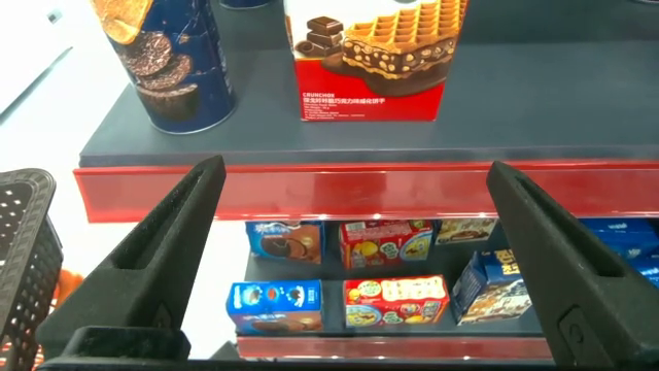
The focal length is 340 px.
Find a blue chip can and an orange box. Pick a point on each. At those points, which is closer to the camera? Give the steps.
Blue chip can: pixel (161, 31), depth ≈ 18.3 cm
Orange box: pixel (385, 300), depth ≈ 49.6 cm
Depths: 18.3 < 49.6
Answer: blue chip can
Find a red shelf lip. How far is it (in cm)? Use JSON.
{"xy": [600, 187], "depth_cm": 20.9}
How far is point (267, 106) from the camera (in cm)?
24.6
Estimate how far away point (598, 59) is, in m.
0.275
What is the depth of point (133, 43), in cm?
18.6
